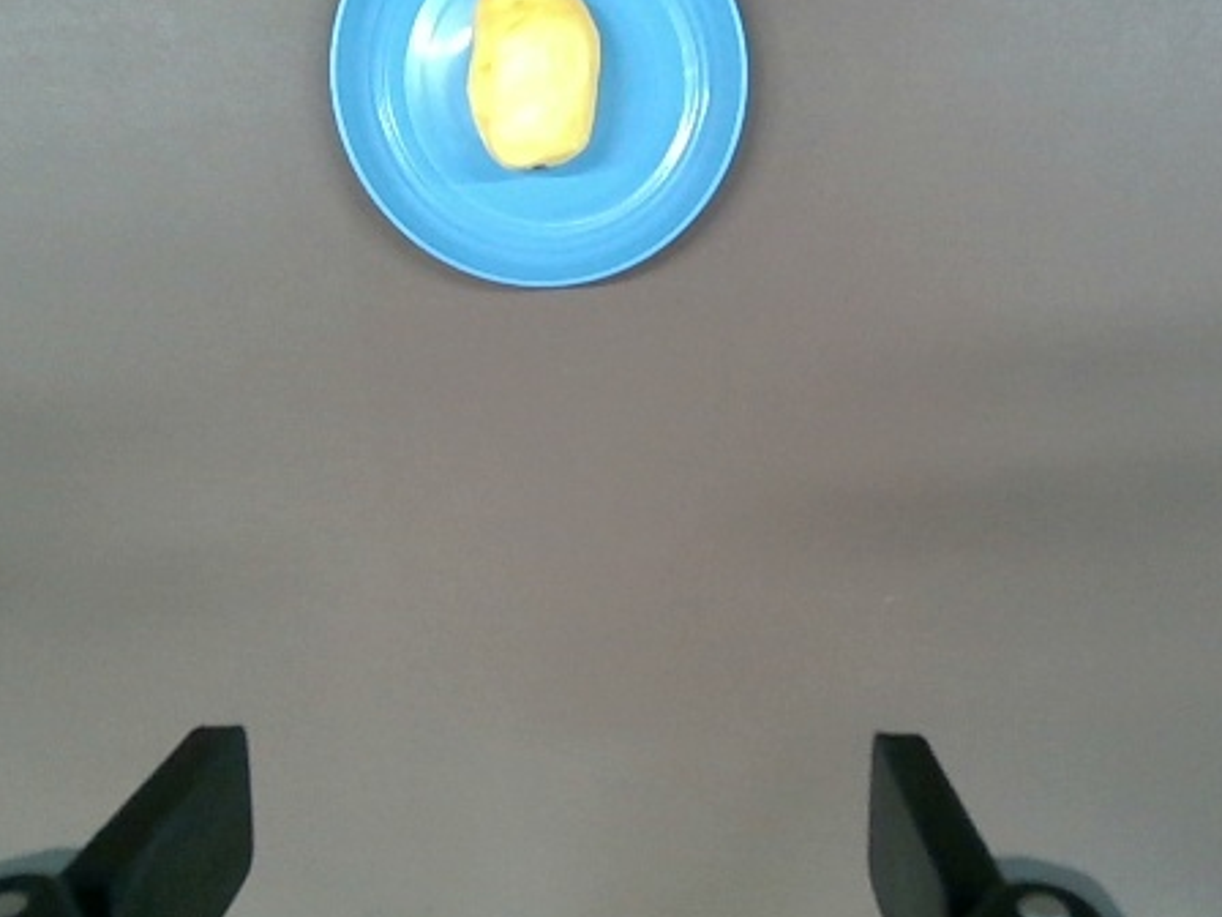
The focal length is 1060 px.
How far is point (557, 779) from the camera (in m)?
0.602
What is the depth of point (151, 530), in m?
0.568
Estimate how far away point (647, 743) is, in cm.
59.8
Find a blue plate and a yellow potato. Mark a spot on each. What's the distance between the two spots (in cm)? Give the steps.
Blue plate: pixel (568, 225), depth: about 53.0 cm
Yellow potato: pixel (538, 47), depth: about 47.1 cm
Difference across the image: about 7.2 cm
Depth difference = 53.0 - 47.1 = 5.9 cm
Total distance = sqrt(difference across the image^2 + depth difference^2) = sqrt(7.2^2 + 5.9^2) = 9.3 cm
